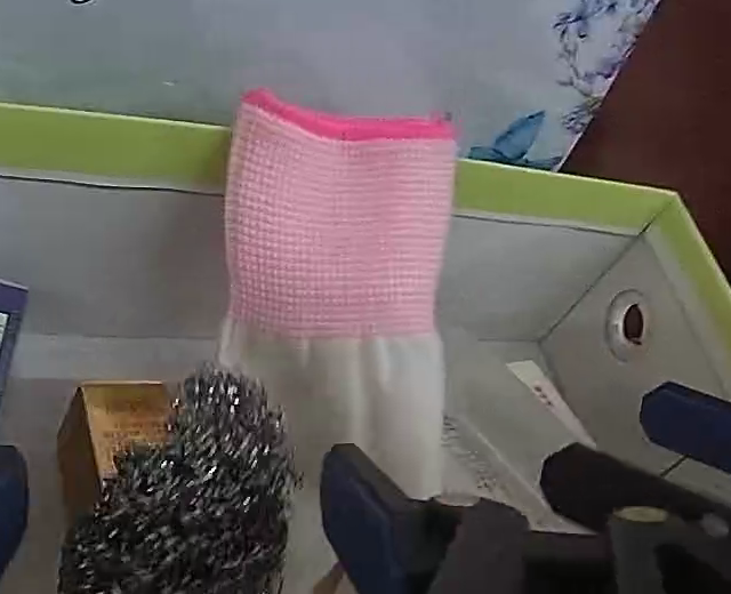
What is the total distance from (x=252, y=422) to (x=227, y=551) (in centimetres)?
2.4

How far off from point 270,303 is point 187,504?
7.0 centimetres

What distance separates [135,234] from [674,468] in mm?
193

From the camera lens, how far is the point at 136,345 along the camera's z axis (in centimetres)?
24.4

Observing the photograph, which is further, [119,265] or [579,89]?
[579,89]

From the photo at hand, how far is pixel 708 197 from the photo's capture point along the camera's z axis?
13.11 inches

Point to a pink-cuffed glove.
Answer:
(340, 226)

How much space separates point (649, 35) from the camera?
9.92 inches

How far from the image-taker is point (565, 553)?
0.315 feet

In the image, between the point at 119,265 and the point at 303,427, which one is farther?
the point at 119,265

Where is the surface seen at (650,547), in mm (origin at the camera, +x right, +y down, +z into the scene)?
(34, 29, 92)

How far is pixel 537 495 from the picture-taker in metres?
0.238

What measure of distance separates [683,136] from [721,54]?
0.037 metres

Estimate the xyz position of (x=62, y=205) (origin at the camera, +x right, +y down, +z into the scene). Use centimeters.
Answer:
(-7.3, -2.2, 19.7)

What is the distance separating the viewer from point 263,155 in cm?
19.4

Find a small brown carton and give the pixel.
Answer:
[112, 432]

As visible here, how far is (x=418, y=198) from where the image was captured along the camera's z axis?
0.675ft

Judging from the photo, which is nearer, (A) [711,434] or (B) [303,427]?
(B) [303,427]

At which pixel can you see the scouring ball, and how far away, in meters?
(175, 540), 0.135 meters

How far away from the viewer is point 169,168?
200 mm
